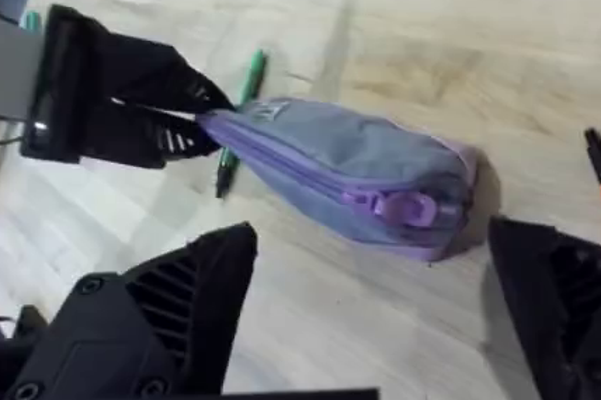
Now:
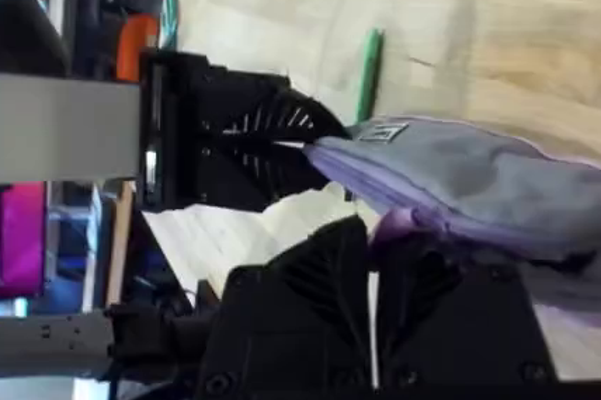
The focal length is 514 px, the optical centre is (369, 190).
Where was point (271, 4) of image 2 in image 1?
[155, 28]
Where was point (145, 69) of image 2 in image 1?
[55, 23]
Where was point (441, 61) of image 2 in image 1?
[317, 76]
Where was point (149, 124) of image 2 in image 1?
[48, 74]
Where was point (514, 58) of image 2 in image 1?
[376, 73]
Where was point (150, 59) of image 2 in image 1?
[63, 16]
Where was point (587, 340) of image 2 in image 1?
[421, 281]
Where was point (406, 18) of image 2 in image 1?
[289, 43]
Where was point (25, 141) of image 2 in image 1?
out of view
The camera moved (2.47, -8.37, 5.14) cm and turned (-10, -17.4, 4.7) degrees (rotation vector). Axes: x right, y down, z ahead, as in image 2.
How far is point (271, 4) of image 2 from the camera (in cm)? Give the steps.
In image 1: (155, 28)
Lens distortion: small
Without the rotation = (155, 28) rotated by (10, 17.4, -4.7) degrees = (298, -48)
Disparity in y = -48 - 4 = -52 px
Pixels from centre = -48 - 190 = -238 px
Depth = (focal length * move down - pixels from centre * move ahead) / disparity = (514 * (-8.37) - (-238) * 5.14) / (-52) = (-4302.18 - (-1223.32)) / (-52) = -3078.86 / (-52) = 59.2 cm
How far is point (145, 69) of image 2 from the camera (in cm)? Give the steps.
In image 1: (55, 23)
Lens distortion: small
Without the rotation = (55, 23) rotated by (10, 17.4, -4.7) degrees = (213, -35)
Disparity in y = -35 - 69 = -104 px
Pixels from centre = -35 - 190 = -225 px
Depth = (focal length * move down - pixels from centre * move ahead) / disparity = (514 * (-8.37) - (-225) * 5.14) / (-104) = (-4302.18 - (-1156.5)) / (-104) = -3145.68 / (-104) = 30.2 cm
